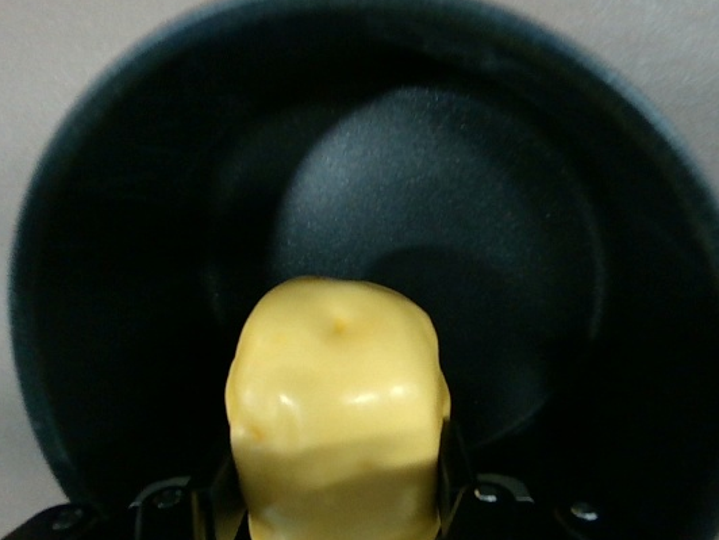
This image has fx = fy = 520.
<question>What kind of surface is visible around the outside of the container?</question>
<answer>It is a plain, light greyish surface.</answer>
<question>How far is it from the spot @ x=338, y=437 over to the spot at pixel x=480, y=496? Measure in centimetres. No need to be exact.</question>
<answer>~4 centimeters.</answer>
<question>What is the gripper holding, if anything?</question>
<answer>a shiny yellow rounded object</answer>
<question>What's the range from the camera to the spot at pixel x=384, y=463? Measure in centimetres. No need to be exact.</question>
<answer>~14 centimeters.</answer>
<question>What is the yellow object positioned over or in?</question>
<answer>a round dark pot or bowl</answer>
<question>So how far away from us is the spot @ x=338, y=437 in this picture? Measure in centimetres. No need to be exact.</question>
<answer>~14 centimeters.</answer>
